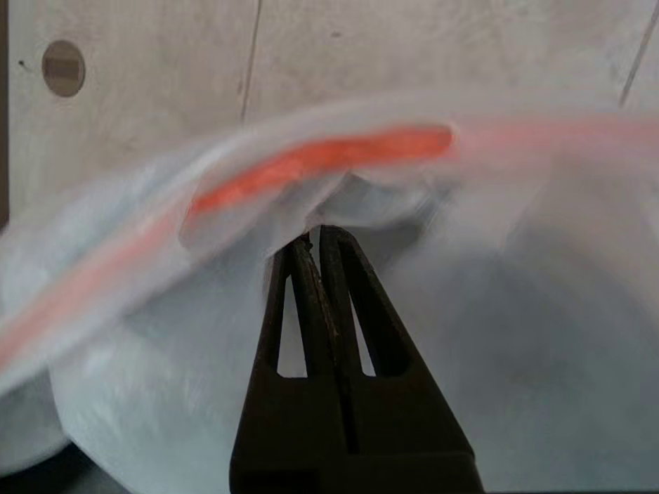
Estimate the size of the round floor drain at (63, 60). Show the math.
True size ≈ 6.0 cm
Edges: (63, 40), (63, 96)
Apparent size = 96 − 40 = 56 px
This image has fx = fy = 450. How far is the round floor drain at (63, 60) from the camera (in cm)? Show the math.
Distance = focal length × true size / apparent size = 450 × 6.0 / 56 = 48.2 cm
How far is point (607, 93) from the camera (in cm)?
34.1
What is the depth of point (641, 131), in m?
0.34
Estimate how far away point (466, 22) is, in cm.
36.4
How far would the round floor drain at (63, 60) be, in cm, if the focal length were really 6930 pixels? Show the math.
Distance = focal length × true size / apparent size = 6930 × 6.0 / 56 = 742.5 cm
